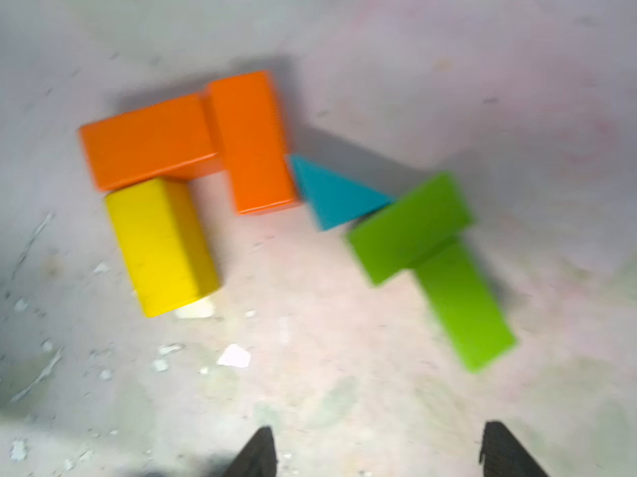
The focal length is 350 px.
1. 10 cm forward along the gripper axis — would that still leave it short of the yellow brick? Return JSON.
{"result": false}
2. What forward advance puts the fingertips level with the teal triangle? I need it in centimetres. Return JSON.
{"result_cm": 10}
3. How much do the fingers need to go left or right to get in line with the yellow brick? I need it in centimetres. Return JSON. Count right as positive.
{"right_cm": -10}
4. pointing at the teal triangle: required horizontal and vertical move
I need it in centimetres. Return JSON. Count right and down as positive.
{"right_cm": -2, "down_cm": -3}
